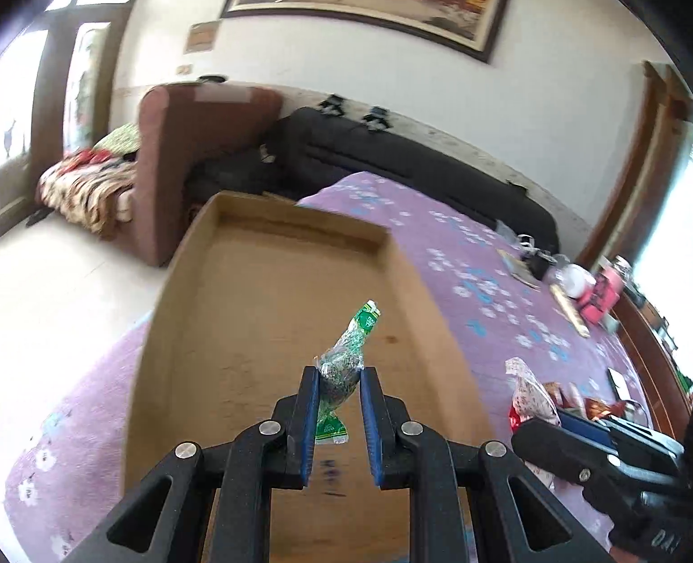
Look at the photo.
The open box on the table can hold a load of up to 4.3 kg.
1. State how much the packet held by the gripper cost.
Can't tell from the photo.
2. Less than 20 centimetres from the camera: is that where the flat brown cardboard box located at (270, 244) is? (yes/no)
No
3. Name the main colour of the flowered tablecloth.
The tablecloth is mainly purple.
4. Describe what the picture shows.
A gripper holds a small wrapped packet over an open, shallow box on a cloth-covered table in a room with a sofa.
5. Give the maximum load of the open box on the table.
4.3 kg
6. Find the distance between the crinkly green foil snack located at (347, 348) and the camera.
12.7 centimetres
